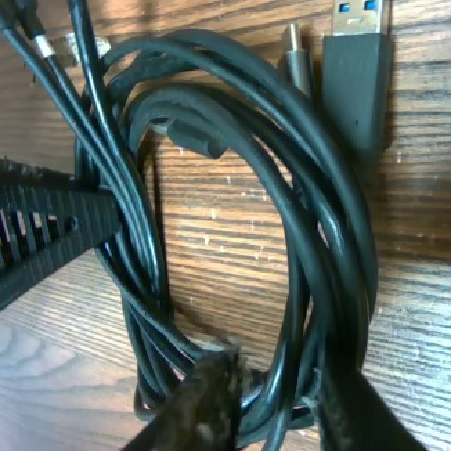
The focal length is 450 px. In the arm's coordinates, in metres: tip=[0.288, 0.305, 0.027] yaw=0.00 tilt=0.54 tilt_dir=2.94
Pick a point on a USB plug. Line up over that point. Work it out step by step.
USB plug: pixel (359, 47)
Spot straight below the gripper: (315, 331)
Error right in the picture ~ 0.000 m
Error up in the picture ~ 0.064 m
Picture right, in the arm's axes = (cos(yaw), sin(yaw)) = (cos(0.00), sin(0.00)) = (1.000, 0.000)
Picture up, in the arm's axes = (-sin(yaw), cos(yaw)) = (0.000, 1.000)
Move = error right * picture right + error up * picture up = 0.000 * (1.000, 0.000) + 0.064 * (0.000, 1.000) = (0.000, 0.064) m
Goal = tip + move = (0.288, 0.305) + (0.000, 0.064) = (0.288, 0.369) m
Distance to move = sqrt(0.000**2 + 0.064**2) = 0.064 m
Already lined up (within 0.02 m)? 0.064 >= 0.02, so no
